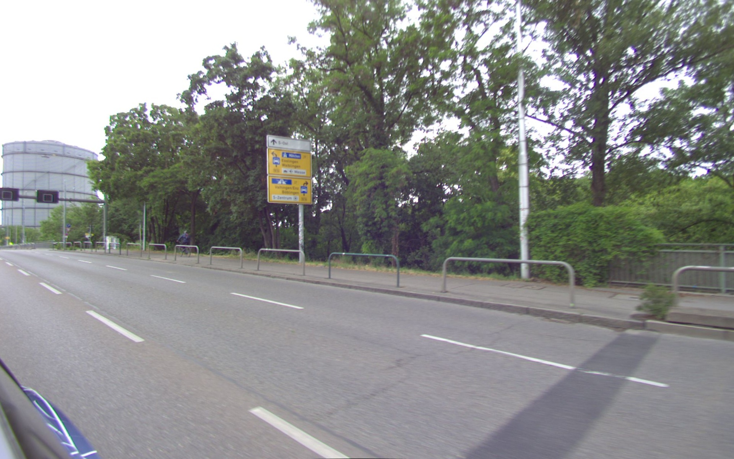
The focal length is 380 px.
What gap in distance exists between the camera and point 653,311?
23.0 ft

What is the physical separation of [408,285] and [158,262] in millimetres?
17532

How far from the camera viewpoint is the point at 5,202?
3834cm

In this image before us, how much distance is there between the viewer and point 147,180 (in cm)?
2756

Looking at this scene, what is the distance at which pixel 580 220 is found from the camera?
11.2m

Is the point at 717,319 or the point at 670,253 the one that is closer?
the point at 717,319

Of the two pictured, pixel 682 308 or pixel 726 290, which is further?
pixel 726 290

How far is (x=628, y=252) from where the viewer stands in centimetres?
1045

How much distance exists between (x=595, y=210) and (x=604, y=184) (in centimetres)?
599

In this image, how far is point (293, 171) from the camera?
19003mm

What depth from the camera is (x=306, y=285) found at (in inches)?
468

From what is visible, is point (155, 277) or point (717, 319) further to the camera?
point (155, 277)

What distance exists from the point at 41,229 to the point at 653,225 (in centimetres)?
9547

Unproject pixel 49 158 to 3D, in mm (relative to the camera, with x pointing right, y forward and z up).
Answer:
(-25849, 31646, 5657)

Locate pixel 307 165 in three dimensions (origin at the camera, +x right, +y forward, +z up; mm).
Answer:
(-2743, 19390, 3076)

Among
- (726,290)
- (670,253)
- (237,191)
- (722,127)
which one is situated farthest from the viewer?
(237,191)

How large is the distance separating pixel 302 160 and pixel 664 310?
51.9 feet

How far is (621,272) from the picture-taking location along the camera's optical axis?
10.7 metres

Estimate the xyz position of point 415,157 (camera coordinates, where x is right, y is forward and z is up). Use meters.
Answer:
(3.70, 26.01, 4.73)

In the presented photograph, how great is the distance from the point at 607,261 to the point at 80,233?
247 ft

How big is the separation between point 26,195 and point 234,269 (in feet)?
122

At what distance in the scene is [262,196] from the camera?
793 inches

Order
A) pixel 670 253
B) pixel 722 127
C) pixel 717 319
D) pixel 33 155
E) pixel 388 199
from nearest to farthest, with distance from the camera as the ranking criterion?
pixel 717 319 → pixel 670 253 → pixel 722 127 → pixel 388 199 → pixel 33 155
